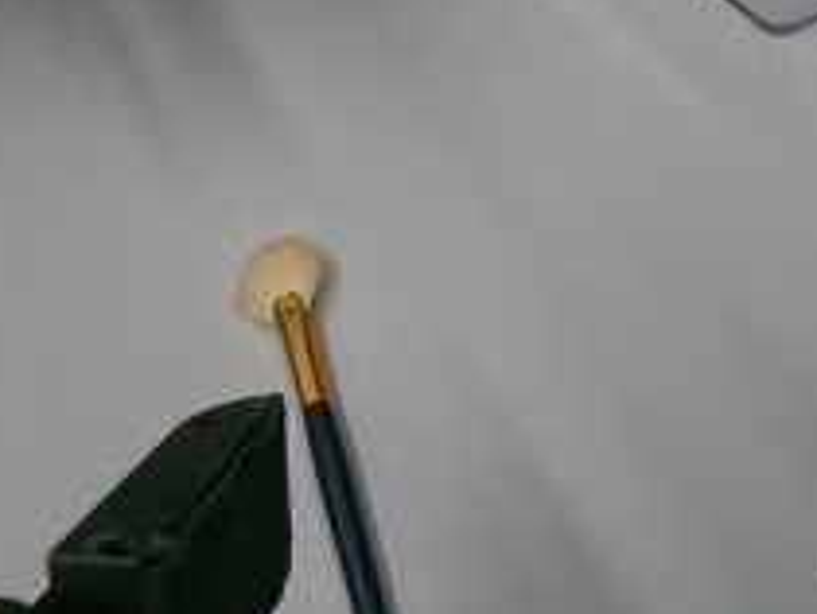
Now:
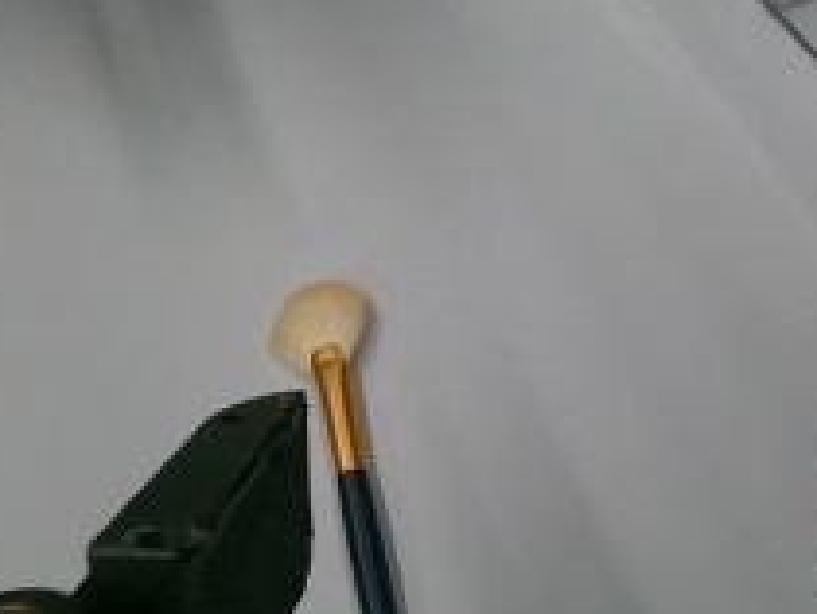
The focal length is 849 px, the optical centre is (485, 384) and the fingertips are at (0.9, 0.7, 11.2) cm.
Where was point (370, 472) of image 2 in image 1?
[336, 411]
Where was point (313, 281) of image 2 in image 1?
[275, 237]
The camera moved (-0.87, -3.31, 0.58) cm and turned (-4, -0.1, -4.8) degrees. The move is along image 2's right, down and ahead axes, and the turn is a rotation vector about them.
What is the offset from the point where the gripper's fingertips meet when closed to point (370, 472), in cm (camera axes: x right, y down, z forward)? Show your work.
Match in image 1: (336, 411)
Lens distortion: small
Without the rotation = (336, 411) rotated by (4, 0.1, 4.8) degrees = (338, 339)
Shift in y = 339 - 472 = -133 px
Pixels from centre = 339 - 384 = -45 px
Depth = (focal length · move down - pixels from centre · move ahead) / shift = (849 · (-3.31) - (-45) · 0.58) / (-133) = (-2810.19 - (-26.1)) / (-133) = -2784.09 / (-133) = 20.9 cm
Right of the camera = (x - centre x) · depth / focal length = (370 - 485) · 20.9 / 849 = -2.8 cm
Down from the camera = (y - centre y) · depth / focal length = (472 - 384) · 20.9 / 849 = 2.2 cm
Offset = (right, down, depth) - fingertips = (-2.8, 2.2, 20.9) - (0.9, 0.7, 11.2) = (-3.7, 1.5, 9.7) cm
Between the fingers? no
